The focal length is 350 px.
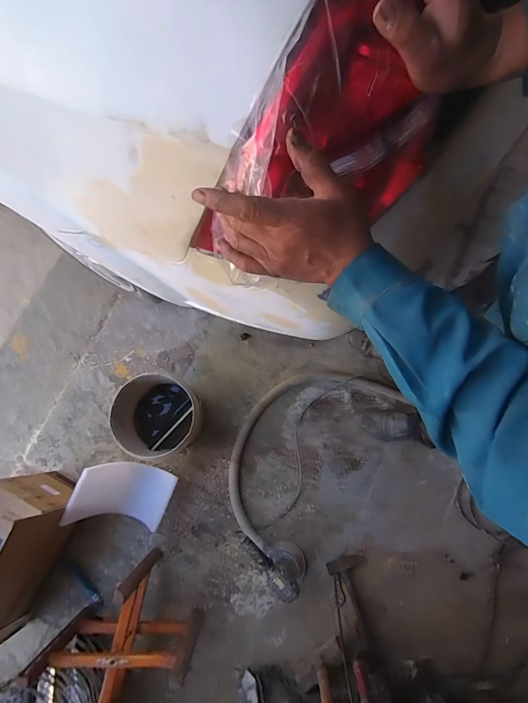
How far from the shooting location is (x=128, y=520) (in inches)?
48.93

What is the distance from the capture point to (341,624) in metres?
1.121

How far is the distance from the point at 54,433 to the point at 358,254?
1.354 m

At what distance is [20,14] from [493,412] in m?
0.660

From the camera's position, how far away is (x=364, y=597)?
116.6 cm

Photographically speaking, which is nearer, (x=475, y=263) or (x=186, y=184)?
(x=186, y=184)

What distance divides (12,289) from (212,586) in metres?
1.414

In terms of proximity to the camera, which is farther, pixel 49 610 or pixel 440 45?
pixel 49 610

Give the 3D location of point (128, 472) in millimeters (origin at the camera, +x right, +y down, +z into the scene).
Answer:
(-457, 410, 1177)

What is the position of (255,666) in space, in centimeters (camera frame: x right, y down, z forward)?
(-2.6, 104.3, 112.7)

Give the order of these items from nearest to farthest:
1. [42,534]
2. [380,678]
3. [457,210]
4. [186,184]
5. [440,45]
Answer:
1. [440,45]
2. [186,184]
3. [457,210]
4. [42,534]
5. [380,678]

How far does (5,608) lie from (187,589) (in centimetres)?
51.8

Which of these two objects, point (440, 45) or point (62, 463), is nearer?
point (440, 45)

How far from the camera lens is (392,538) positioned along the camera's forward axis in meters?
1.221

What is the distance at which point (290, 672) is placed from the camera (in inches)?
42.87

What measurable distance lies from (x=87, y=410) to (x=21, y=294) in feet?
1.946

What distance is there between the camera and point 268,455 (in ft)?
4.187

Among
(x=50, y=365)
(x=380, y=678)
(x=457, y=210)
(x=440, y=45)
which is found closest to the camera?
(x=440, y=45)

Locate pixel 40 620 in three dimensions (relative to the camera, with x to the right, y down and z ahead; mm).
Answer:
(-756, 910, 1169)

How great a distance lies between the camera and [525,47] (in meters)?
0.329

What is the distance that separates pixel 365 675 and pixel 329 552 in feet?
1.198

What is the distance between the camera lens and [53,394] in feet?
4.376

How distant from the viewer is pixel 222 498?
4.072ft
